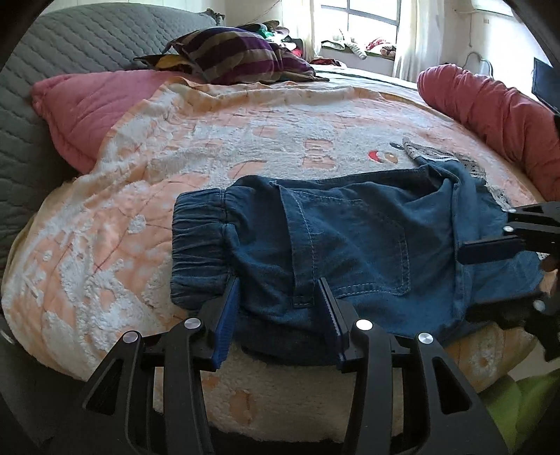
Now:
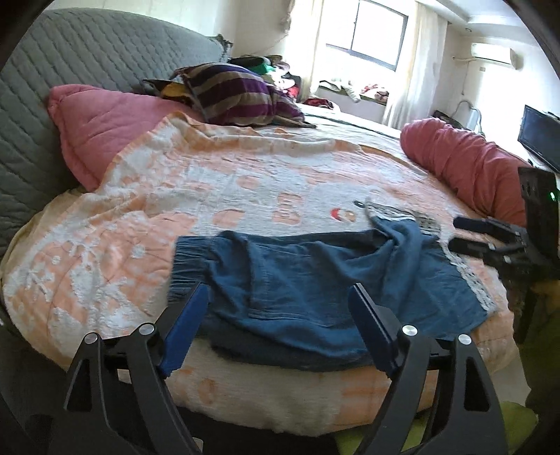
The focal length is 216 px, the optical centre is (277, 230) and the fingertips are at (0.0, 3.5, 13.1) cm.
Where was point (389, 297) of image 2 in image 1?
[465, 241]
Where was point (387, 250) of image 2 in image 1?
[447, 189]
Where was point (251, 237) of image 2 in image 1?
[282, 181]
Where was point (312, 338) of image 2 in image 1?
[388, 315]
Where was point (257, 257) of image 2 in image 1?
[295, 207]
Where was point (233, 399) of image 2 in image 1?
[280, 415]
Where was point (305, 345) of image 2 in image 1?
[380, 326]
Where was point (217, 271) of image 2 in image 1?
[238, 239]
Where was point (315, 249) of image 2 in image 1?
[367, 191]
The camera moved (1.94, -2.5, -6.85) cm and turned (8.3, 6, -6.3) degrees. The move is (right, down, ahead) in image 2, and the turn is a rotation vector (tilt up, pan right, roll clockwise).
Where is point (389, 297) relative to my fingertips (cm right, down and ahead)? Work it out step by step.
Match in image 1: (465, 241)
Lens distortion: too large to triangulate
Depth ≈ 23.6 cm
Right of the camera ≈ 14.0 cm
Down from the camera ≈ 8.3 cm
From the fingertips = (right, down, depth) − fingertips = (14.0, 8.3, 23.6) − (0.0, 3.5, 13.1) = (14.0, 4.8, 10.5) cm
Between the fingers? no
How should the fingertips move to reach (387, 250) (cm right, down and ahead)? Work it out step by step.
Match in image 1: (447, 189)
Lens distortion: too large to triangulate
Depth ≈ 27.8 cm
Right of the camera ≈ 15.6 cm
Down from the camera ≈ 2.8 cm
From the fingertips = (right, down, depth) − fingertips = (15.6, 2.8, 27.8) − (0.0, 3.5, 13.1) = (15.6, -0.7, 14.7) cm
Between the fingers? no
